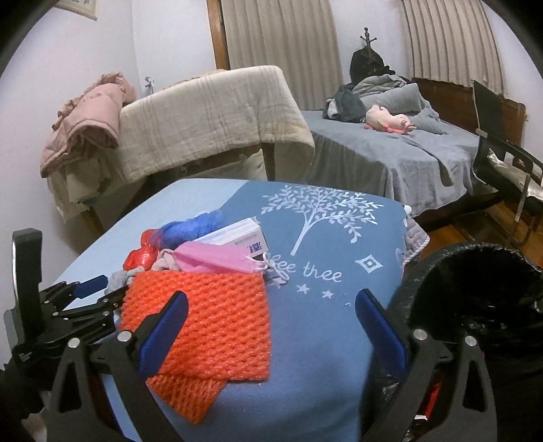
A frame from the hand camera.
Pixel x=428, y=110 lies at a distance from the beige blanket at x=210, y=119 of about 165.9 cm.
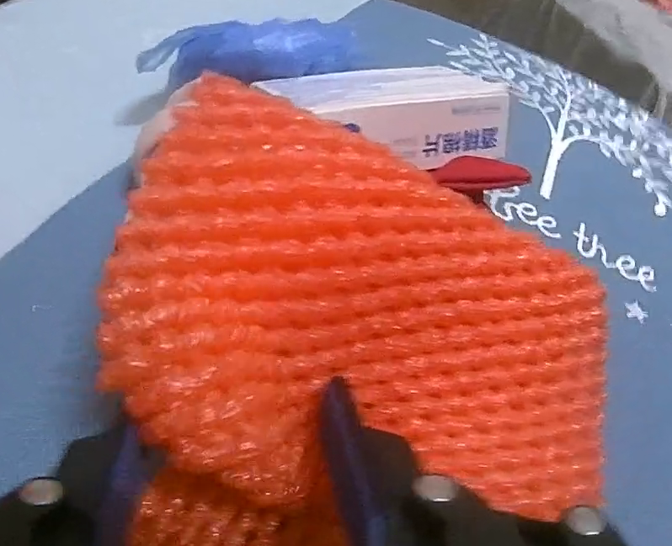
Pixel x=283, y=23 lies at a distance from pixel x=25, y=130 of about 13.9 cm.
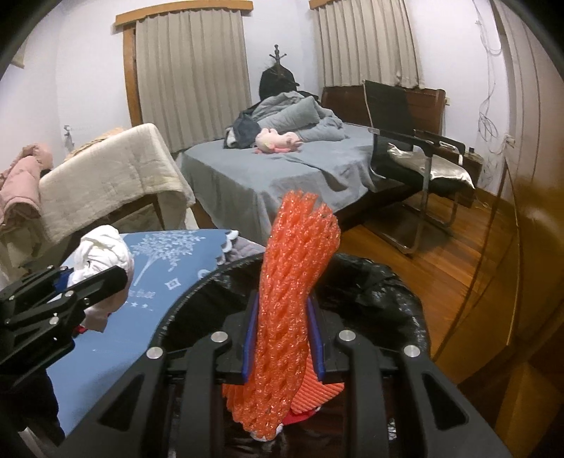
Pixel x=314, y=114 lies at a distance from the black-lined bin at x=370, y=282 of about 156.7 cm.
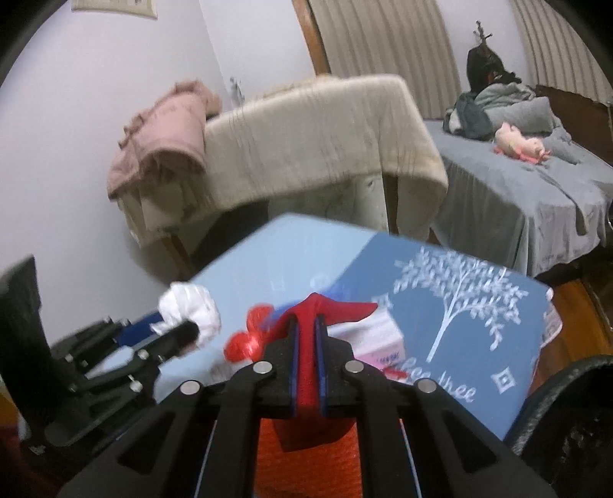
The wad at x=192, y=307 lies at a distance from pixel x=384, y=362 of about 18.2 cm.
